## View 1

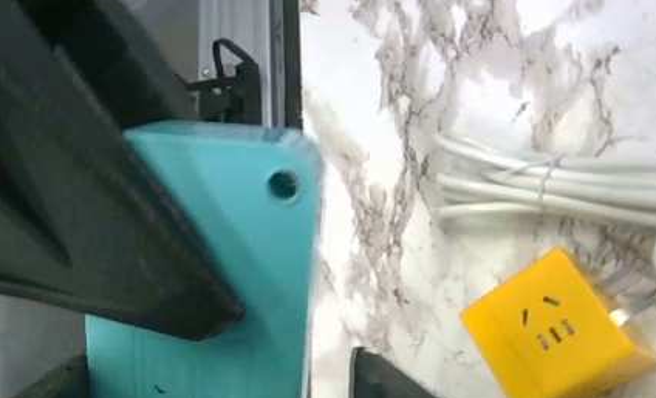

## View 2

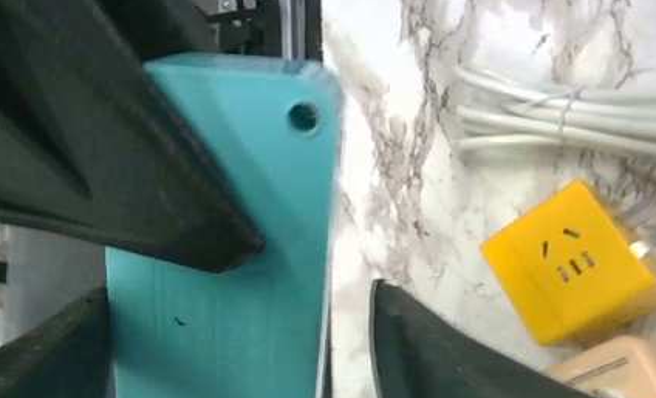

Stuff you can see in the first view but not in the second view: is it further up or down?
up
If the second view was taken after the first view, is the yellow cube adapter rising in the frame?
yes
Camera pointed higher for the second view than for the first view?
no
